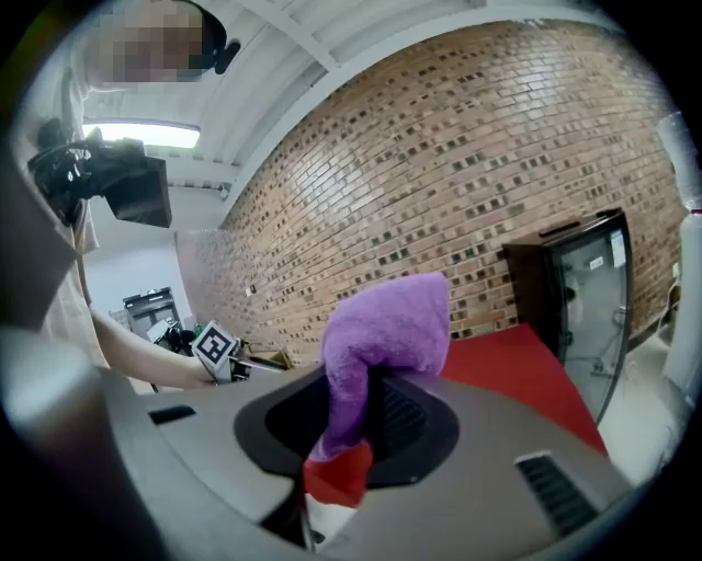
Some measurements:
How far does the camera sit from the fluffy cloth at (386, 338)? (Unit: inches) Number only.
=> 4
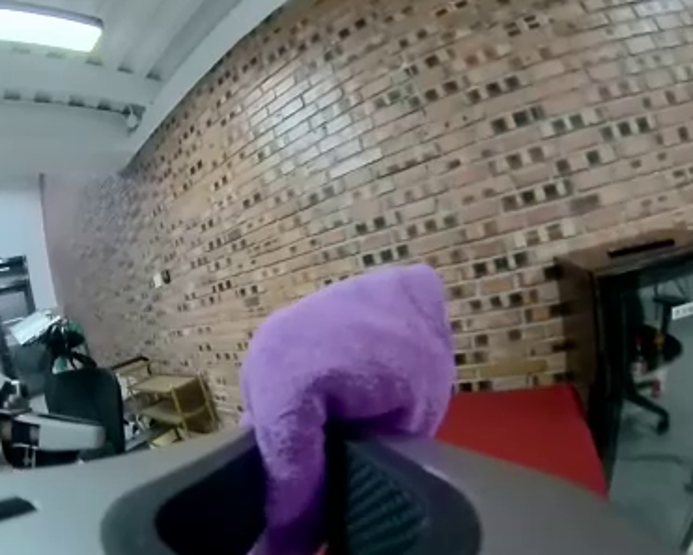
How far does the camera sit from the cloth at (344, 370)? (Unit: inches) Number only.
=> 4
